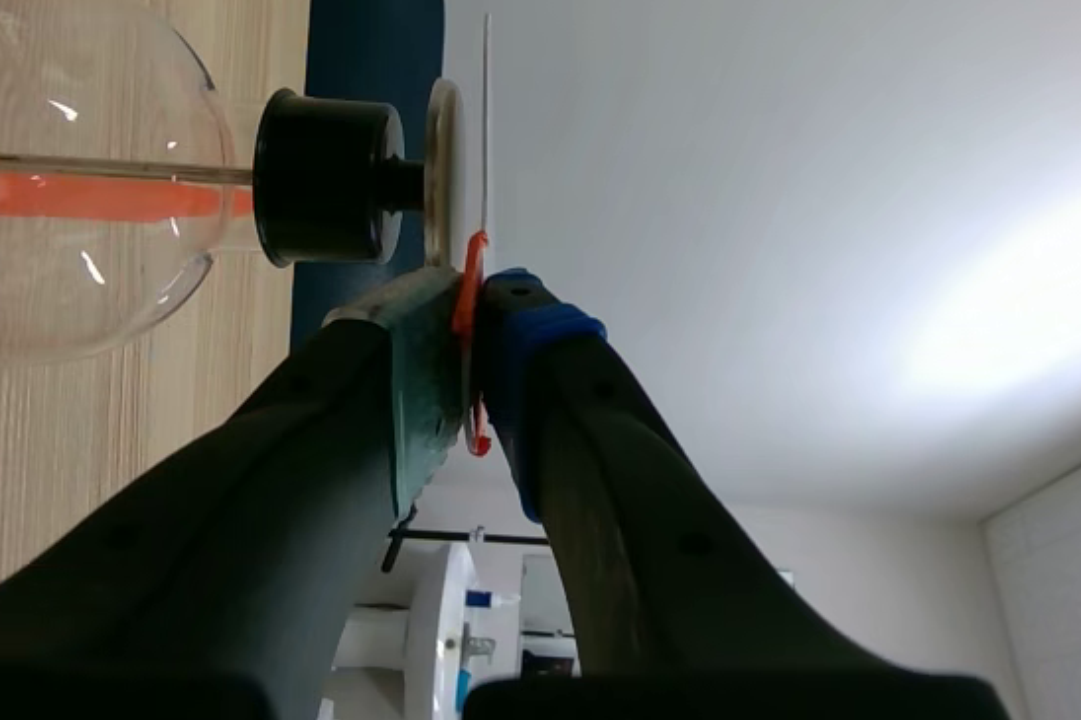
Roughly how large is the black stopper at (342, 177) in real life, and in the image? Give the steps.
Real span: about 3.3 cm
Opposite edges: (253, 177), (423, 177)
Span in the image = 423 - 253 = 170 px
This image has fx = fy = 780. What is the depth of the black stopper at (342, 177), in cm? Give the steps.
Depth = focal length * real span / span in the image = 780 * 3.3 / 170 = 15.1 cm
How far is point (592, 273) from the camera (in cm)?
151.9
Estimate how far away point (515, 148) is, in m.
1.257
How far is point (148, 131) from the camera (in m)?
0.150
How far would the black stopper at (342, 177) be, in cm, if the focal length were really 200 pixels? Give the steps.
Depth = focal length * real span / span in the image = 200 * 3.3 / 170 = 3.9 cm
